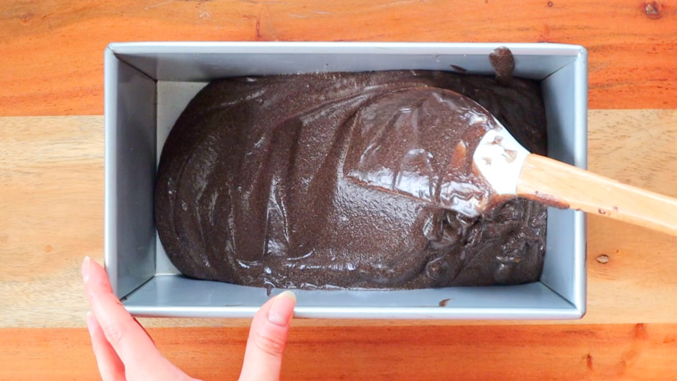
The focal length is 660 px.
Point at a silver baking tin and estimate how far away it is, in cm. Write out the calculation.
Location: (192, 65)
Opposite edges: (108, 161), (582, 215)
Span in pixels = √((582 − 108)² + (215 − 161)²) = 477 px
Real span ≈ 23.1 cm
Distance from the camera = focal length × real span / span in pixels = 660 × 23.1 / 477 = 32.0 cm
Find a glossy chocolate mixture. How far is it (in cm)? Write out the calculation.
Location: (326, 217)
Opposite edges: (158, 179), (545, 209)
Span in pixels = √((545 − 158)² + (209 − 179)²) = 388 px
Real span ≈ 20.2 cm
Distance from the camera = focal length × real span / span in pixels = 660 × 20.2 / 388 = 34.4 cm
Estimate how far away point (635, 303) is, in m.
0.362
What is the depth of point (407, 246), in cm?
33.7
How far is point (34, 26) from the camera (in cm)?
35.8
